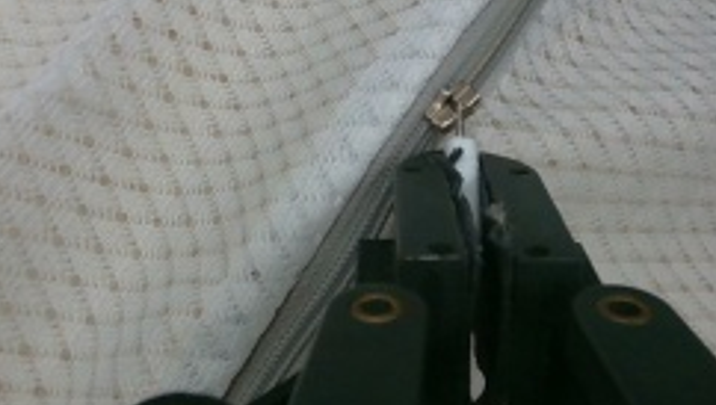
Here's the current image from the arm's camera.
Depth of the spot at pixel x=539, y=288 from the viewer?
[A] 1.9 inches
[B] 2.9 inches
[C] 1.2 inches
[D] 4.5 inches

[B]

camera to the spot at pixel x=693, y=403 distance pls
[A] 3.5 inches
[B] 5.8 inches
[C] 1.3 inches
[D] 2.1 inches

[D]

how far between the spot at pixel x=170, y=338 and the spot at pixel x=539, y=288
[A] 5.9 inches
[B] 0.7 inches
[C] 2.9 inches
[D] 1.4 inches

[C]

